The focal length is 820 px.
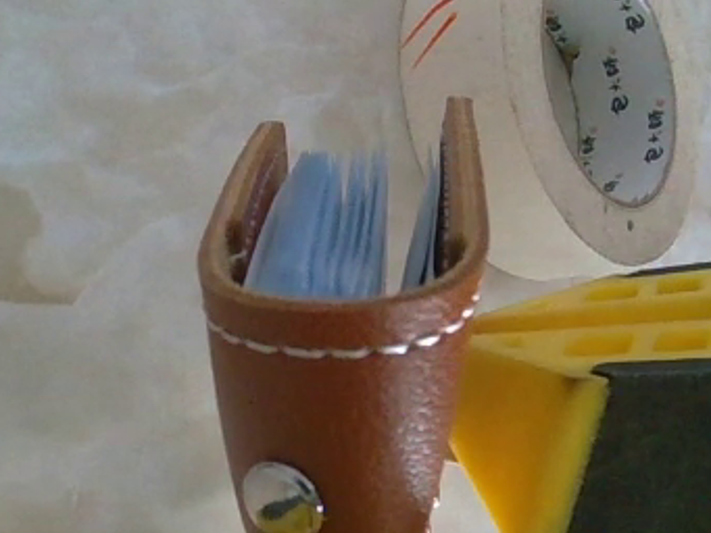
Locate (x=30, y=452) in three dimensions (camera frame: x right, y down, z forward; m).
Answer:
(-0.063, 0.036, 0.155)

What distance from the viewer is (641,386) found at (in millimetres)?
108

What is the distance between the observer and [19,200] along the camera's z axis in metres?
0.16

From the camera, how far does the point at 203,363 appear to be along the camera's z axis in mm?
185

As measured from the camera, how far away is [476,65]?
0.22m

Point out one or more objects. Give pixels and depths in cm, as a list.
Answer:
- tape roll [570, 73]: 30.4 cm
- metal snap [280, 500]: 5.8 cm

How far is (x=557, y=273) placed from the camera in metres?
0.26

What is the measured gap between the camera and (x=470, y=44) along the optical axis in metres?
0.23

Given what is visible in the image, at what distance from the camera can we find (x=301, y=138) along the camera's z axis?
0.699ft

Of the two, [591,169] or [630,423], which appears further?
[591,169]

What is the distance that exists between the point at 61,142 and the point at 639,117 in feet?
0.66

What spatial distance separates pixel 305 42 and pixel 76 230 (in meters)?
0.08

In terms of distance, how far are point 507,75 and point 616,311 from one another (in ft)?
0.31

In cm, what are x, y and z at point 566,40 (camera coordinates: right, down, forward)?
(7.4, -7.9, 29.7)

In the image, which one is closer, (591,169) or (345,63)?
(345,63)

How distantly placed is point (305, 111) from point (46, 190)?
0.247 ft

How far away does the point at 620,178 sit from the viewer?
0.924 ft

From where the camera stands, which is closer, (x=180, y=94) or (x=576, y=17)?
(x=180, y=94)
